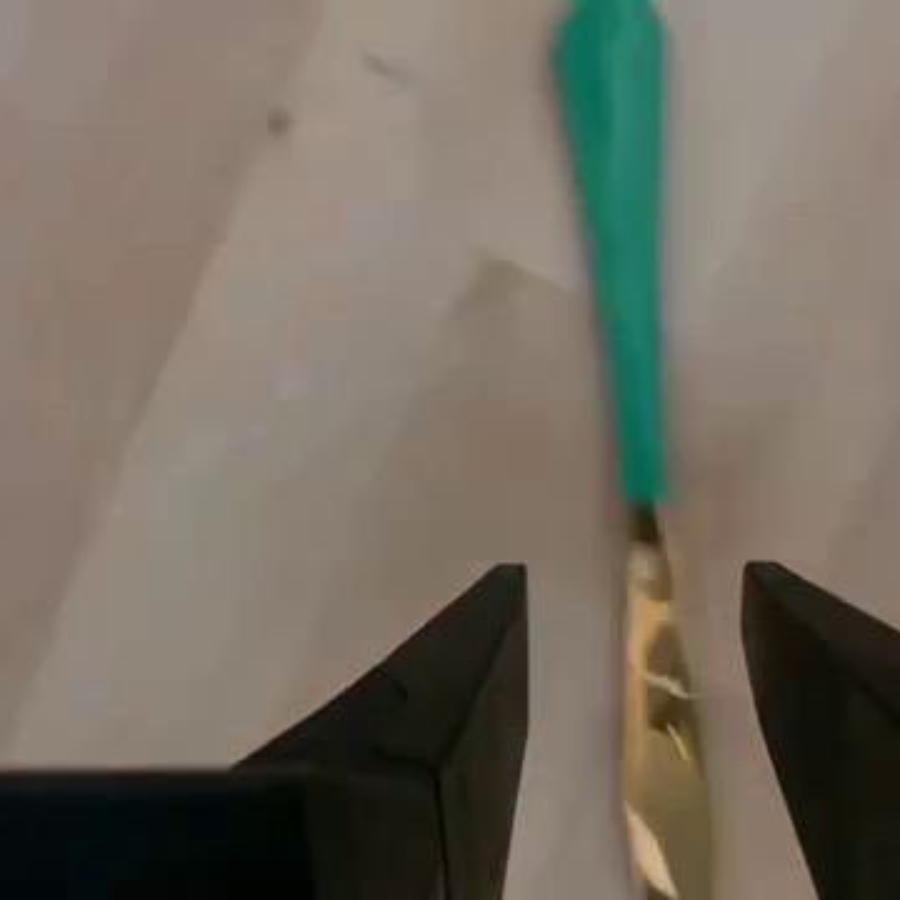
Q1. What's the along-axis gap between the gripper tips and the teal handle at (x=613, y=203)? (in mm) No need to be exact. Tell me briefly.
A1. Approximately 74 millimetres.

Q2. Are the gripper and the teal handle at (x=613, y=203) aligned to within 30 millimetres? Reply YES or NO.
A2. NO.

